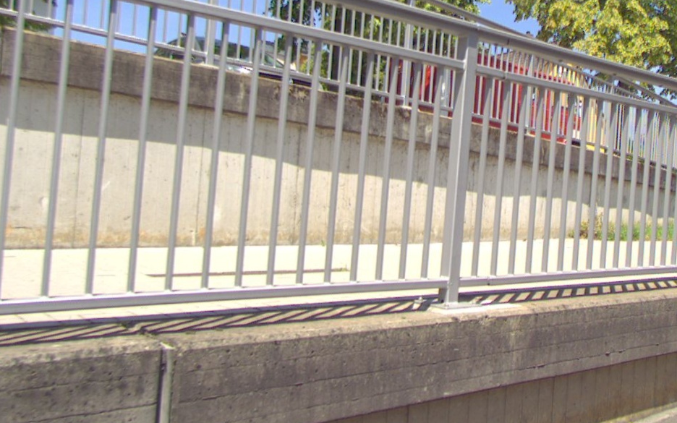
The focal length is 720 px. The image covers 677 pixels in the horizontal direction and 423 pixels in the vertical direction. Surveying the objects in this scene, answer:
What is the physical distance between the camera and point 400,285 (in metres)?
4.17

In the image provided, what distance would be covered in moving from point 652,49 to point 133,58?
14.3 m

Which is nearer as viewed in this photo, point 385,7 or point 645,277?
point 385,7

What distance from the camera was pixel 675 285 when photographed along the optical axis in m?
4.45

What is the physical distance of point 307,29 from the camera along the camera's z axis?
2.82 metres

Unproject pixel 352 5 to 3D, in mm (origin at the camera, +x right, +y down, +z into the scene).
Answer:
(64, -815, 2949)

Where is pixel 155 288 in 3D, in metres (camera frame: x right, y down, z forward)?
(-0.90, 0.37, 3.72)

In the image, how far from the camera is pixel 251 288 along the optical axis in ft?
12.7

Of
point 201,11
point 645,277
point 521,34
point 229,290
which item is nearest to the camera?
point 201,11

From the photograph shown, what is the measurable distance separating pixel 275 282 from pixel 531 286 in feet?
4.92

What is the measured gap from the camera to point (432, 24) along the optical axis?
3.22 meters

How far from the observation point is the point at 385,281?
14.2ft

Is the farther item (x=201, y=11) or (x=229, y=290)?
(x=229, y=290)

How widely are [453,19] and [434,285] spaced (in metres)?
1.53

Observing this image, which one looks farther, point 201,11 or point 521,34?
point 521,34

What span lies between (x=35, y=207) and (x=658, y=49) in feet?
47.5

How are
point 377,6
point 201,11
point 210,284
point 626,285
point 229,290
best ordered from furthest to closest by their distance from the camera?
point 626,285 → point 210,284 → point 229,290 → point 377,6 → point 201,11

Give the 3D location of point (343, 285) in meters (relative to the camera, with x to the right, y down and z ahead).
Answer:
(0.04, 0.40, 4.05)

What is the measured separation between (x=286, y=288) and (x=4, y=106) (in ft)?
9.59

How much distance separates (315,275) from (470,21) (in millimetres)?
2061

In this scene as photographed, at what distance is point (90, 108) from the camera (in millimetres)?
5890

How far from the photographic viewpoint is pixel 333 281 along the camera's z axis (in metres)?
4.20

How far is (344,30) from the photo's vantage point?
289cm
